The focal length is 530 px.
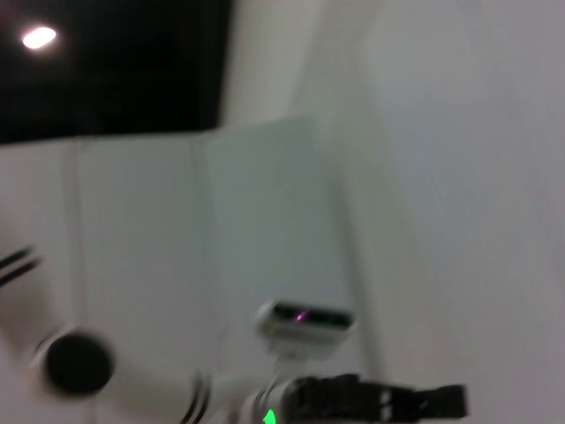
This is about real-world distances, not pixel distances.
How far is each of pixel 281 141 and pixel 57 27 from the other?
2.337m

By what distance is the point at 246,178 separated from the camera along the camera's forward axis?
1372mm

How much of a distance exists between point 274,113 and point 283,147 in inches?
15.22

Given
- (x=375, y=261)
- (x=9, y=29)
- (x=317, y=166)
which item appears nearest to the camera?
(x=375, y=261)

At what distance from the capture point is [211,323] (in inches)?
48.38

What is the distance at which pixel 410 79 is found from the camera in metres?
0.942

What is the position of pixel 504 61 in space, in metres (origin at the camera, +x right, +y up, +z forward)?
(0.287, 0.203, 0.717)

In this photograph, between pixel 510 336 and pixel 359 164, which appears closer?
pixel 510 336

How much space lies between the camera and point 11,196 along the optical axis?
1269 millimetres

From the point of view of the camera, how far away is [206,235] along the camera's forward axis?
130.0cm

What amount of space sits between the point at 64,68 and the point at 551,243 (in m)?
3.283

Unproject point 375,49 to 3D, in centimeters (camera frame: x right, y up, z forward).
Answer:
(16.9, 32.0, 104.5)

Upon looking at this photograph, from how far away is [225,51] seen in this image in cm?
232.0

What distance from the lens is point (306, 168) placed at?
55.23 inches

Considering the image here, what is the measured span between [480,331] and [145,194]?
0.838 meters

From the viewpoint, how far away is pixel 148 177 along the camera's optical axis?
133.7 centimetres

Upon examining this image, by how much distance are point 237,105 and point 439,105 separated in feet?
4.913

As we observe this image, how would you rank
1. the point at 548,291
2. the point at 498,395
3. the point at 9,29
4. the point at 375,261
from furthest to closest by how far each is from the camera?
the point at 9,29 → the point at 375,261 → the point at 498,395 → the point at 548,291

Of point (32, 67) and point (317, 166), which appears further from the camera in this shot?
point (32, 67)

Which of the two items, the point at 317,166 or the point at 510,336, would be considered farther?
the point at 317,166

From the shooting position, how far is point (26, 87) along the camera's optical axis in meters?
3.393

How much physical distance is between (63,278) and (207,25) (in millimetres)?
1470

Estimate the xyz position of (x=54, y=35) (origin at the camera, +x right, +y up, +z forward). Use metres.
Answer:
(-1.375, 1.049, 3.171)
